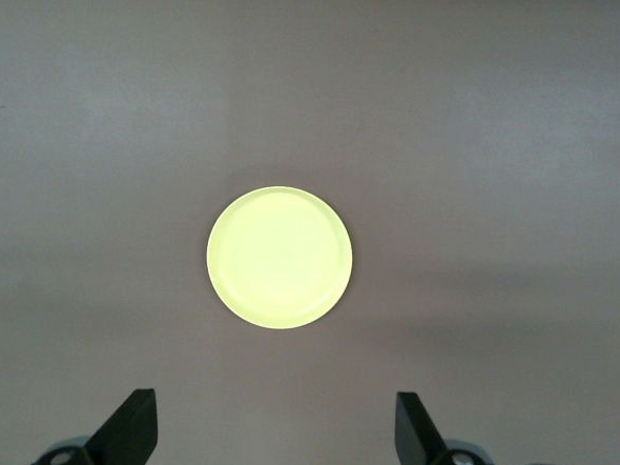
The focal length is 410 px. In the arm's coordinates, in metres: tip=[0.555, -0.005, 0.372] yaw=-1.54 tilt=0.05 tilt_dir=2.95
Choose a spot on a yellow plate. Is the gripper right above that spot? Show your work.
Yellow plate: at (280, 246)
Spot straight below the gripper: (299, 253)
Offset right in the picture ≈ -0.025 m
Offset up in the picture ≈ 0.009 m
Picture right, in the arm's axes = (cos(yaw), sin(yaw)) = (cos(-1.54), sin(-1.54)) = (0.031, -1.000)
Picture up, in the arm's axes = (-sin(yaw), cos(yaw)) = (1.000, 0.031)
Move = offset right × picture right + offset up × picture up = -0.025 × (0.031, -1.000) + 0.009 × (1.000, 0.031) = (0.008, 0.025) m
Goal = tip + move = (0.555, -0.005) + (0.008, 0.025) = (0.563, 0.020) m
Distance to move = √(0.008² + 0.025²) = 0.026 m
Lined up (within 0.02 m)? 0.026 ≥ 0.02, so no
